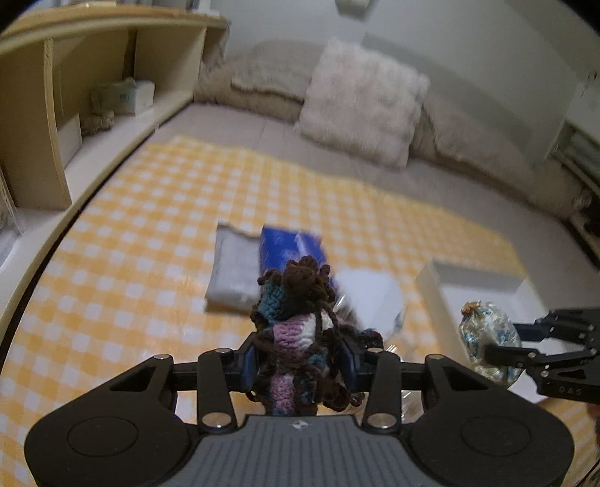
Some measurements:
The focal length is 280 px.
**What's the length of the vector from the point at [187, 96] to the point at [113, 351]? Give it in centimeters.**
80.6 cm

**The point at [122, 355] to the point at [122, 350], how far? Give it in centimeters.**
0.6 cm

**the depth at the point at [122, 350]? Give it in centimeters.**
22.6 cm

